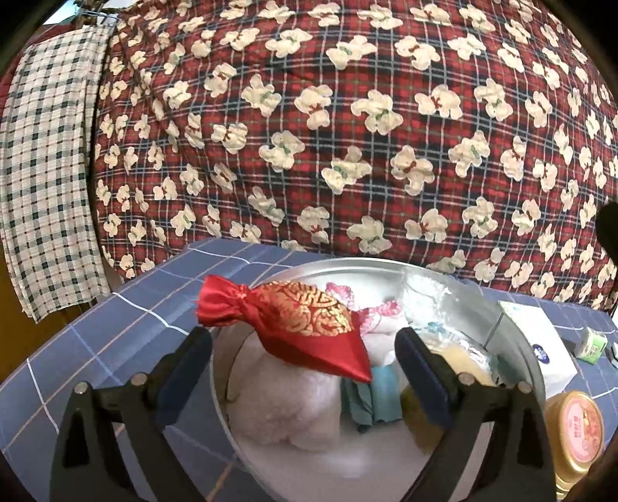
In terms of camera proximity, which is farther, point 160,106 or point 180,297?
point 160,106

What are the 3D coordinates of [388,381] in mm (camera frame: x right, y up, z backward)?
(67, -91, -159)

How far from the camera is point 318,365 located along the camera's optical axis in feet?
0.36

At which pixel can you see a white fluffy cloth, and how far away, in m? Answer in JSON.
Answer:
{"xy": [293, 409], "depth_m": 0.114}

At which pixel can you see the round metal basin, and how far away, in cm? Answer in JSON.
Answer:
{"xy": [347, 265], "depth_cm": 27.0}

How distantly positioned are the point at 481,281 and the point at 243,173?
495 mm

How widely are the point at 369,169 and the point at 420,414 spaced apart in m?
0.32

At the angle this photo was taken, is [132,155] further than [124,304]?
Yes

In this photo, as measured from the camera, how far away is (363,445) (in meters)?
0.13

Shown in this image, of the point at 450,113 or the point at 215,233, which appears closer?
the point at 450,113

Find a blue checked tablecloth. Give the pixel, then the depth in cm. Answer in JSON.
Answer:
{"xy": [115, 328], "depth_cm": 20.6}

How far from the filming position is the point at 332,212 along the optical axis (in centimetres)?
38.2

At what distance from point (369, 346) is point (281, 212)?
0.31 metres

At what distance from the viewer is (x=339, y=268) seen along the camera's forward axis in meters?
0.27

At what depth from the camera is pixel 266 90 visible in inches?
12.20

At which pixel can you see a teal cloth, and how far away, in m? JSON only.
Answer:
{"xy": [370, 402], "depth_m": 0.146}

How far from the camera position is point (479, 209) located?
11.78 inches

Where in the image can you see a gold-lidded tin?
(579, 429)

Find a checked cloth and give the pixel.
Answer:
(42, 173)

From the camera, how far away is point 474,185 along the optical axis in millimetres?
286

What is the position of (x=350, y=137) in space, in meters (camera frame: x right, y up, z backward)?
(0.072, 0.190, -0.312)

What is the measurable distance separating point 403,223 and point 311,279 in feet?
0.65

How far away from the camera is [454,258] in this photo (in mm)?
356
